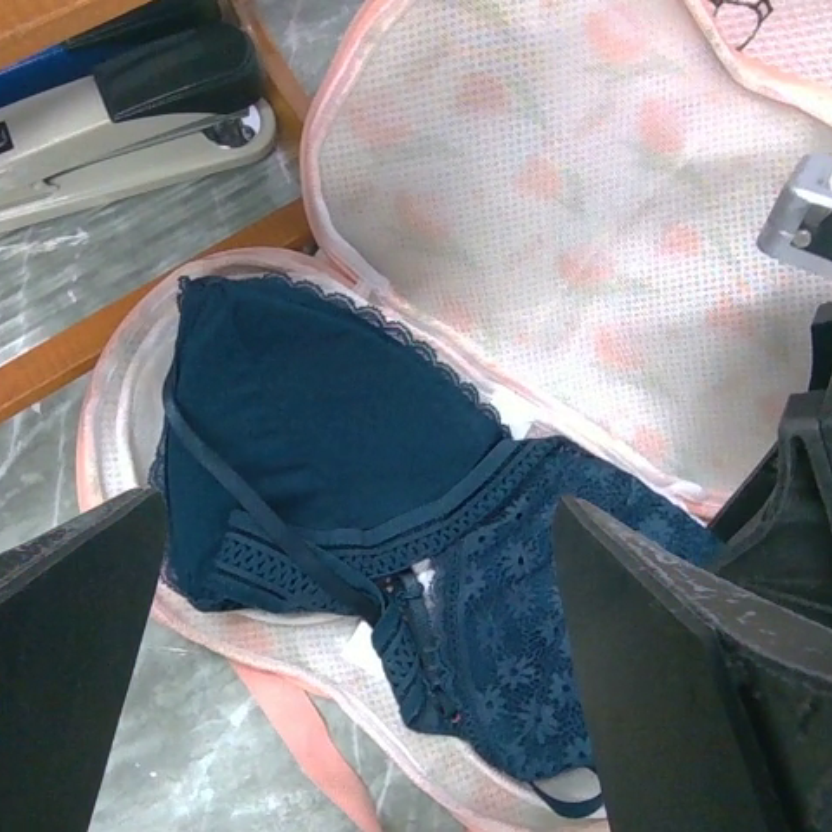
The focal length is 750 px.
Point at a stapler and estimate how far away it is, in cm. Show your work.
Position in the image: (158, 122)
Edge pixels: (74, 80), (110, 201)
Apparent size = √((110 - 74)² + (201 - 80)²) = 126 px
Actual size ≈ 5.4 cm
Depth = focal length × actual size / apparent size = 750 × 5.4 / 126 = 32.1 cm
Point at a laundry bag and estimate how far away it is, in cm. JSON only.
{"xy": [555, 143], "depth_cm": 31.9}
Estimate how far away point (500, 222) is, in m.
0.33
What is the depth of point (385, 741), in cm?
31.9
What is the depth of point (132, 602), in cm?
13.3
